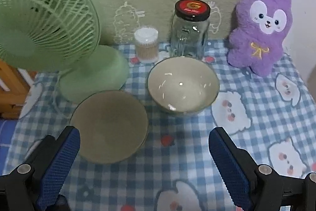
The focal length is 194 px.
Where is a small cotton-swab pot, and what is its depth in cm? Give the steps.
Location: (145, 46)
Edges: (145, 27), (146, 62)
Size in the image = √((146 - 145)² + (62 - 27)²) = 35 px
Physical size ≈ 8.1 cm
Distance from the camera = focal length · physical size / size in the image = 194 · 8.1 / 35 = 44.9 cm
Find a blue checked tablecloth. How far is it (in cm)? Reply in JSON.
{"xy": [161, 173], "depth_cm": 29.6}
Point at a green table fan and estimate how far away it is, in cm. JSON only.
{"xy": [35, 25], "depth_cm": 19.4}
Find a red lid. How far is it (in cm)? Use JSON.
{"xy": [192, 10], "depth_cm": 35.2}
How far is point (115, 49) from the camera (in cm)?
47.4
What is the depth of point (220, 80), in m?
0.414
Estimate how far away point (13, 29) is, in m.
0.193
